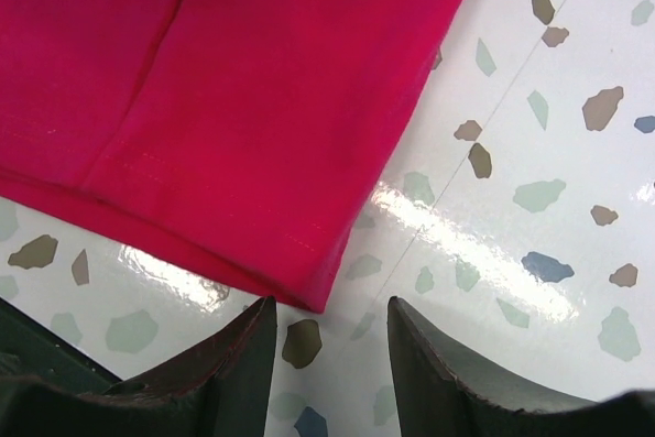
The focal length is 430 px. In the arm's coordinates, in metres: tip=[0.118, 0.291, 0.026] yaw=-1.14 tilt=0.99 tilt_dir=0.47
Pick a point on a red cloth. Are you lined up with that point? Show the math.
Red cloth: pixel (214, 128)
Going straight down, the gripper lands at: (333, 310)
Gap right in the picture ≈ -0.045 m
Gap up in the picture ≈ 0.068 m
Picture right, in the arm's axes = (cos(yaw), sin(yaw)) = (cos(-1.14), sin(-1.14)) = (0.418, -0.909)
Picture up, in the arm's axes = (-sin(yaw), cos(yaw)) = (0.909, 0.418)
Move = gap right × picture right + gap up × picture up = -0.045 × (0.418, -0.909) + 0.068 × (0.909, 0.418) = (0.043, 0.069) m
Goal = tip + move = (0.118, 0.291) + (0.043, 0.069) = (0.161, 0.360) m
Distance to move = √(0.043² + 0.069²) = 0.081 m
Lined up (within 0.02 m)? 0.081 ≥ 0.02, so no
